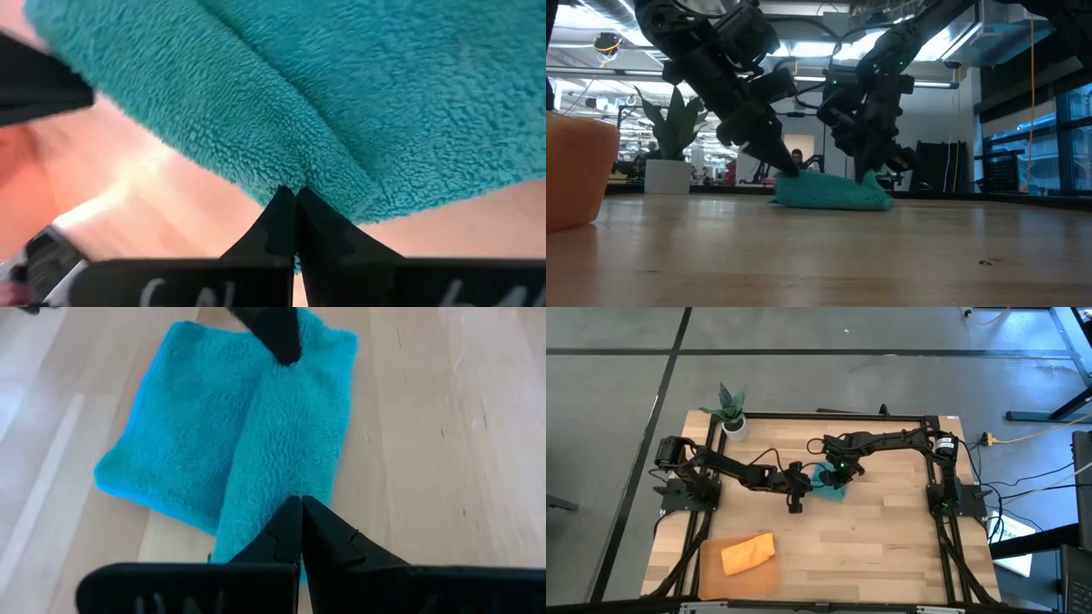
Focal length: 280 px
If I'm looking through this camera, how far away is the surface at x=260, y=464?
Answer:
Estimated at 12.5 centimeters.
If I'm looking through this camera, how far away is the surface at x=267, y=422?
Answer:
Estimated at 13.6 centimeters.
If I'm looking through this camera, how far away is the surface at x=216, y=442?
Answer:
Estimated at 16.6 centimeters.
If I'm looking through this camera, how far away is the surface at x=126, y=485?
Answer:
Estimated at 15.5 centimeters.
